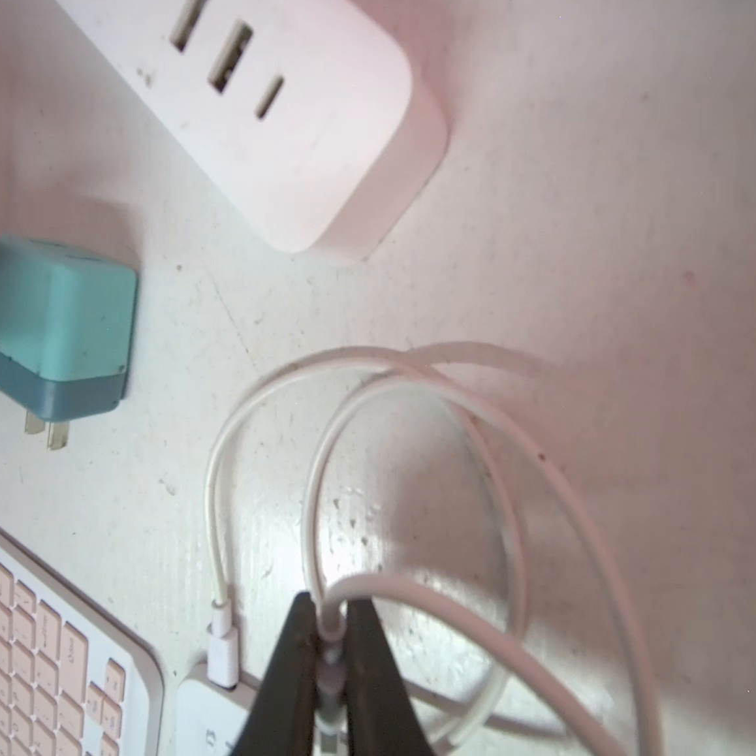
To crop this photo so the teal wall charger seen at (59, 308) stays in but the small white connector seen at (224, 634) is cut off, which side should I trim from, left or right?
(A) right
(B) left
Answer:
(A)
In a list sorted by decreasing x-coordinate, would an object exactly at the image centre come after or before the teal wall charger seen at (59, 308)?
(A) before
(B) after
Answer:
(A)
